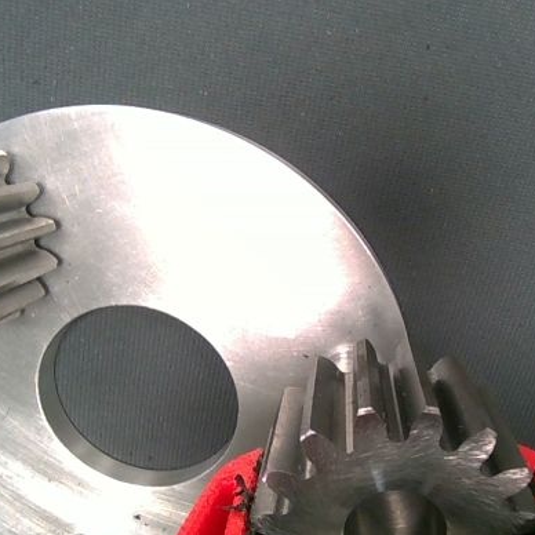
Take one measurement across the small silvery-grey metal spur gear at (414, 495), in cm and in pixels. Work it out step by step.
True span ≈ 3.9 cm
Opposite edges: (265, 459), (534, 524)
Apparent span = sqrt((534 - 265)^2 + (524 - 459)^2) = 277 px
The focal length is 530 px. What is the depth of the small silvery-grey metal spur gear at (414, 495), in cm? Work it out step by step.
Depth = focal length * true span / apparent span = 530 * 3.9 / 277 = 7.5 cm
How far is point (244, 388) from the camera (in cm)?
12.9
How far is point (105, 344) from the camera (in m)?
0.13
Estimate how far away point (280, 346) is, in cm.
12.5
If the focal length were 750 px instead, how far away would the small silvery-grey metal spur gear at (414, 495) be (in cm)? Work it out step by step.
Depth = focal length * true span / apparent span = 750 * 3.9 / 277 = 10.6 cm
